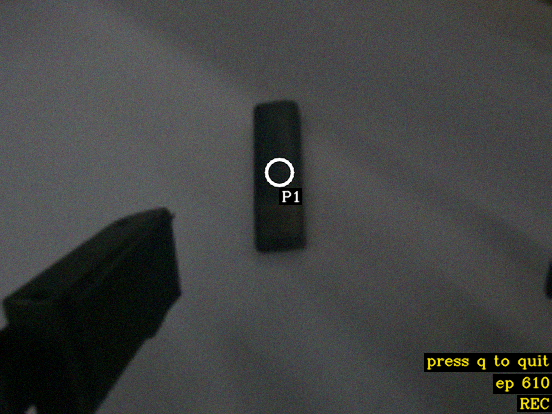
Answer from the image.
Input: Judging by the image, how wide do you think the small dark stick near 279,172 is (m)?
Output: 0.016 m.
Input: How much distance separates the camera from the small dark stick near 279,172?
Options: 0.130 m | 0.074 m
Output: 0.130 m
